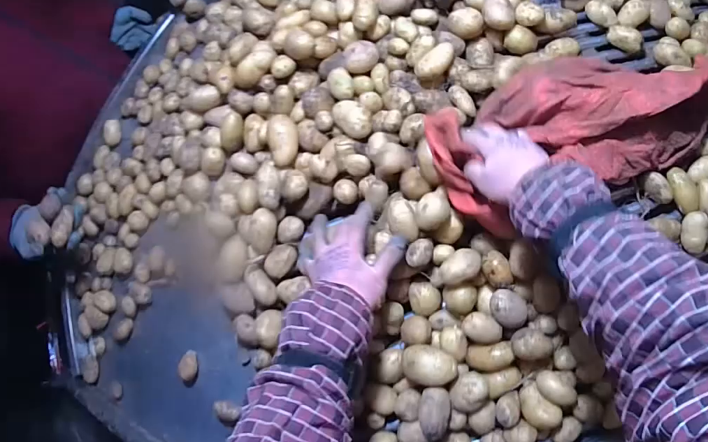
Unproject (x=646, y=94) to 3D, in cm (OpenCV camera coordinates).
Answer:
(33.8, -16.3, 41.4)

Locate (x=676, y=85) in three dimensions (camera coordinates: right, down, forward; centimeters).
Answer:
(37.7, -18.0, 39.7)

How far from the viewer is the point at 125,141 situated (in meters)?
0.748

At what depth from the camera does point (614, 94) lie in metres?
0.429

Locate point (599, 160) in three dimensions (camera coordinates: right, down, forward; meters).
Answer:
(0.292, -0.078, 0.457)

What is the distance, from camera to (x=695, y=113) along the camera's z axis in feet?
1.425

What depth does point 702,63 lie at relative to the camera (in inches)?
15.59

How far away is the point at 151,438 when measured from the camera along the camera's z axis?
603 millimetres

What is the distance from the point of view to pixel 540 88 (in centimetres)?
46.7

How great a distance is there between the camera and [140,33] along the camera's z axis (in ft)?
3.028

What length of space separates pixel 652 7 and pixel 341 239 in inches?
24.03

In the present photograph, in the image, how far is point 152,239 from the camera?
0.694m

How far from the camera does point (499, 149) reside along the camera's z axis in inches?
16.97
